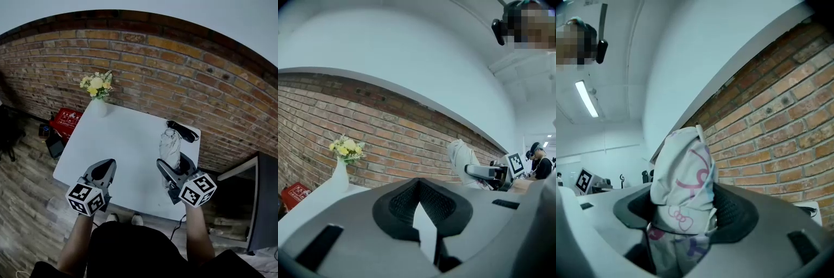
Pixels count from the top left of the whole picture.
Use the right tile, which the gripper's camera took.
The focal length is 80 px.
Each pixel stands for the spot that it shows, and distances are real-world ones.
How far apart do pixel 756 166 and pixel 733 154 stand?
0.450 ft

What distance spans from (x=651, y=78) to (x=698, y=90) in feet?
4.209

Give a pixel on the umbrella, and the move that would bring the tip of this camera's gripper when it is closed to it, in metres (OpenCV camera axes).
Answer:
[682, 179], offset (0.008, -0.017, -0.033)

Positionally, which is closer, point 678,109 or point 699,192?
point 699,192

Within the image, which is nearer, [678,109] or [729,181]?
[729,181]

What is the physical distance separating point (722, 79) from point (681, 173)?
44.5 centimetres

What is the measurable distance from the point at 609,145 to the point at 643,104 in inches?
67.20

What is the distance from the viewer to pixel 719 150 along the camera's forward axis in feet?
1.689

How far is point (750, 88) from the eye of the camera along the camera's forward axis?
322mm

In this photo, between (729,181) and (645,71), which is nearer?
(729,181)

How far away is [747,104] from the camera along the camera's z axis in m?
0.353

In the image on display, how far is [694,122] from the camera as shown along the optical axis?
66.1cm

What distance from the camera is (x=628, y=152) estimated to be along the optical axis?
6.904 ft

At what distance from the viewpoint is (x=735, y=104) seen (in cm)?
39.8

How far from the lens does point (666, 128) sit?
79.0 cm

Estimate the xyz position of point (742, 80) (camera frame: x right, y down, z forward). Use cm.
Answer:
(24.2, -29.4, 34.0)

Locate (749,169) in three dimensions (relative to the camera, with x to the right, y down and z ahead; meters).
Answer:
(0.283, 0.154, 0.374)

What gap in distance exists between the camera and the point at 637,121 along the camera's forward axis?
2575 millimetres
